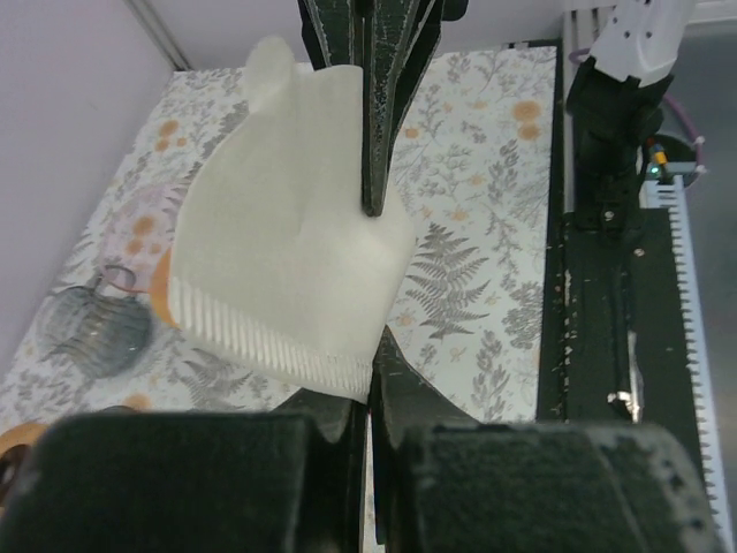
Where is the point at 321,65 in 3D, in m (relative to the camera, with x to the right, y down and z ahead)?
(-0.019, -0.075, 0.158)

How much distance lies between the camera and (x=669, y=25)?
380 mm

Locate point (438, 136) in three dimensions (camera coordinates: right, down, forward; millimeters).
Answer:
(90, -203, 647)

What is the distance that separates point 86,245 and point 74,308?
0.696ft

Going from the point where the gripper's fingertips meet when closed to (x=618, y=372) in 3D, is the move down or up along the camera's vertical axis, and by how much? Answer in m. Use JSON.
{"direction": "down", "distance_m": 0.074}

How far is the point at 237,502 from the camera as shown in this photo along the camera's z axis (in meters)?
0.030

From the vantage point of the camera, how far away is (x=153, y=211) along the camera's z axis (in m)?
0.711

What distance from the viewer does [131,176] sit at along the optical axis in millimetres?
764

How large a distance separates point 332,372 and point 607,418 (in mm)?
417

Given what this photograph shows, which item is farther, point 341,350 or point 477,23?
point 477,23

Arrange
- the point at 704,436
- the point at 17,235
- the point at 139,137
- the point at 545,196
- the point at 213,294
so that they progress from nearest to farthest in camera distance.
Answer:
the point at 213,294 → the point at 704,436 → the point at 545,196 → the point at 17,235 → the point at 139,137

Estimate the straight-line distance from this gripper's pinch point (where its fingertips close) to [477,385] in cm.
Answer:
35.5

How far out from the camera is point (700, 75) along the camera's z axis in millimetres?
590

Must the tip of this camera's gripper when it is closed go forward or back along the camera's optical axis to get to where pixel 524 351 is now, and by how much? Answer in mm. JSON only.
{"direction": "forward", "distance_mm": 328}

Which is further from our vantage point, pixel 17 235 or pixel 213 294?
pixel 17 235

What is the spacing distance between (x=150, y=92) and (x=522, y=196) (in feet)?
2.377

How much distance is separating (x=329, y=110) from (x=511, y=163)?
0.529 m

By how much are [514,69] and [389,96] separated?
640mm

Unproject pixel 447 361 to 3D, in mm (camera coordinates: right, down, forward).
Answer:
(78, 91, 493)

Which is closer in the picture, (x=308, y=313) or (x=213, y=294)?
(x=213, y=294)

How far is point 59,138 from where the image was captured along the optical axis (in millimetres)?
693

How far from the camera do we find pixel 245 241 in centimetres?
9.1

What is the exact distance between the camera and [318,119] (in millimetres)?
110

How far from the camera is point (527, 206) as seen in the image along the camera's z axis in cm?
55.9

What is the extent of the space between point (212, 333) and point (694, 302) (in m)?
0.520

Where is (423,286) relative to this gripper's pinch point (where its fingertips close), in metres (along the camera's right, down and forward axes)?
(0.059, -0.010, 0.392)

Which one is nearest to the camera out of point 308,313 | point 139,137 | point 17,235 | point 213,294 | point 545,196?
point 213,294
